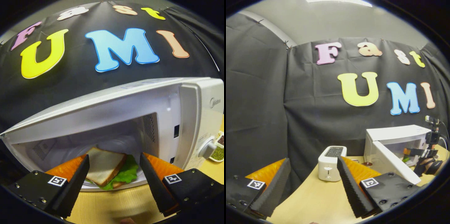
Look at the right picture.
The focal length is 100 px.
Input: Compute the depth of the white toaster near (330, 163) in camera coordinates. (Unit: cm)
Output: approx. 41.2 centimetres
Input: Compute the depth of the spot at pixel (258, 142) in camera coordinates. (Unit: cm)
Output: approx. 46.6 centimetres
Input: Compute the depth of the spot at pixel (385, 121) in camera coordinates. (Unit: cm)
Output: approx. 78.6 centimetres
